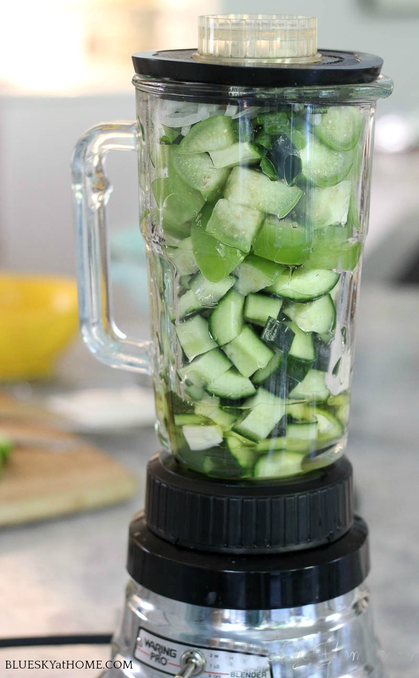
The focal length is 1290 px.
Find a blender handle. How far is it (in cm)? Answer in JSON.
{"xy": [98, 248], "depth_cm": 71.8}
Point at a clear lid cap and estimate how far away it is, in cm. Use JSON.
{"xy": [257, 39], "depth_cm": 61.8}
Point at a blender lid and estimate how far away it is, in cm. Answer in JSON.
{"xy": [260, 55], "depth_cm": 61.9}
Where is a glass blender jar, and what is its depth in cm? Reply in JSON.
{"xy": [243, 242], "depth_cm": 61.8}
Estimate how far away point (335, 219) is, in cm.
63.8
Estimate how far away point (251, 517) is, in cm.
64.8
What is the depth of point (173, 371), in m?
0.677
